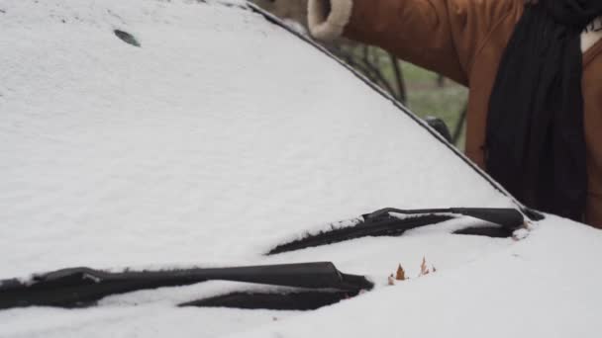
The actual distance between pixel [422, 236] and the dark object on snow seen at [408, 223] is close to 0.1 feet.
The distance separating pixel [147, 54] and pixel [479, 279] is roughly 2.3 feet.
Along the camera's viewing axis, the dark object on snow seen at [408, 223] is 5.2 feet out.
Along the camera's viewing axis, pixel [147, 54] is 5.4 feet out.
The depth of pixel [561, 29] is 6.3 feet.
